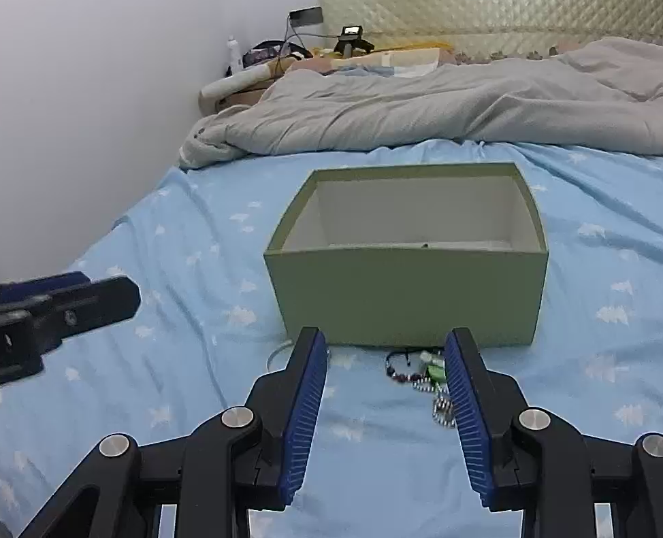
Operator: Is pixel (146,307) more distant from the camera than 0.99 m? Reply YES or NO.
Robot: NO
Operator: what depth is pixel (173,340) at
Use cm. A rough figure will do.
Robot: That's 44 cm.
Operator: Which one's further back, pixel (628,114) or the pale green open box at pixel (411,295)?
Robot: Pixel (628,114) is deeper.
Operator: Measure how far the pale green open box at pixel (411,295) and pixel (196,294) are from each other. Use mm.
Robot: About 286 mm.
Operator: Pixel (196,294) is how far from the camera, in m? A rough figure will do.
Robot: It's roughly 0.51 m from the lens.
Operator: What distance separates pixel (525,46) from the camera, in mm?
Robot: Estimated at 1451 mm.
